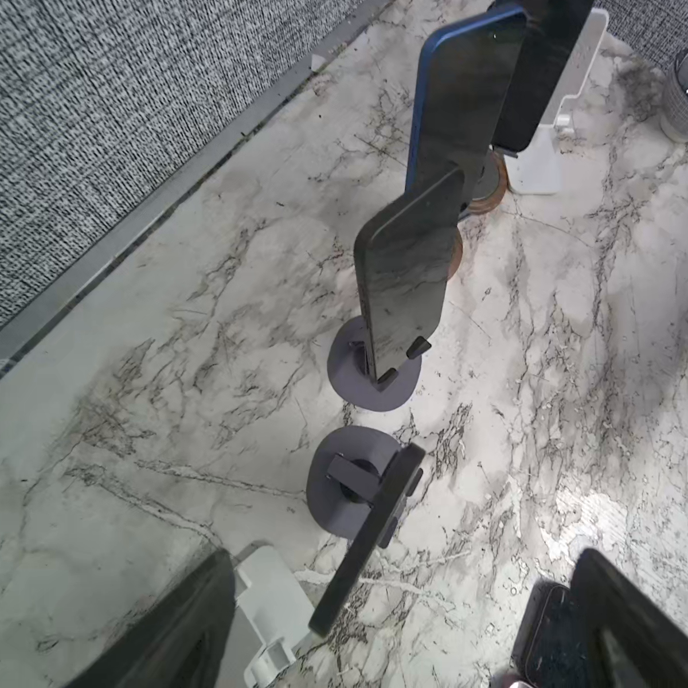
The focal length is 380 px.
Query: After a quarter turn to the right, which edge would the dark phone at (472, 51) be closer to, the bottom or top?
[A] bottom
[B] top
Result: [A] bottom
Query: In a selfie-style mirrored version of this photo, is the dark phone at (472, 51) on the right side?
[A] no
[B] yes
Result: [A] no
